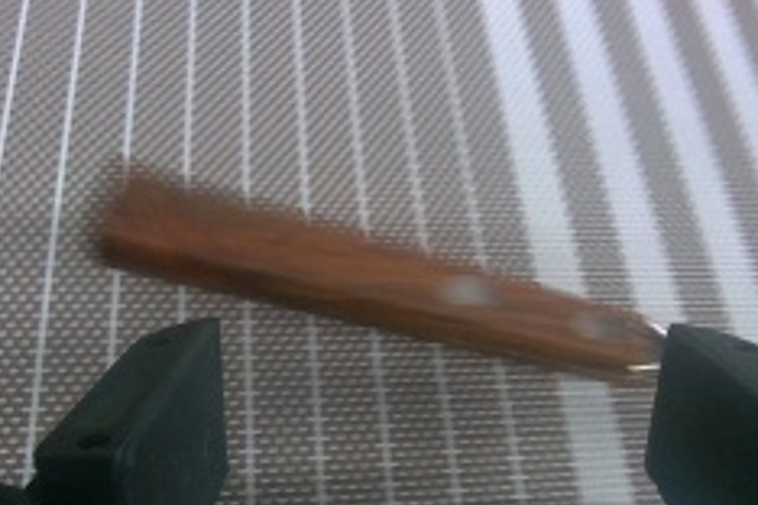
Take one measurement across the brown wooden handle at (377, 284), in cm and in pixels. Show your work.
Actual size: about 1.7 cm
Endpoints: (368, 324), (388, 242)
Size in pixels = sqrt((388 - 368)^2 + (324 - 242)^2) = 84 px
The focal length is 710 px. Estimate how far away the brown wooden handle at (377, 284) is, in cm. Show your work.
Depth = focal length * actual size / size in pixels = 710 * 1.7 / 84 = 14.4 cm
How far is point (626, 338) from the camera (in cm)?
15.1
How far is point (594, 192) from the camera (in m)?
0.17
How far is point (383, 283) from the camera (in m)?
0.14
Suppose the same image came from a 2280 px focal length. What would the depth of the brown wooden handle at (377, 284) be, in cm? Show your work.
Depth = focal length * actual size / size in pixels = 2280 * 1.7 / 84 = 46.1 cm
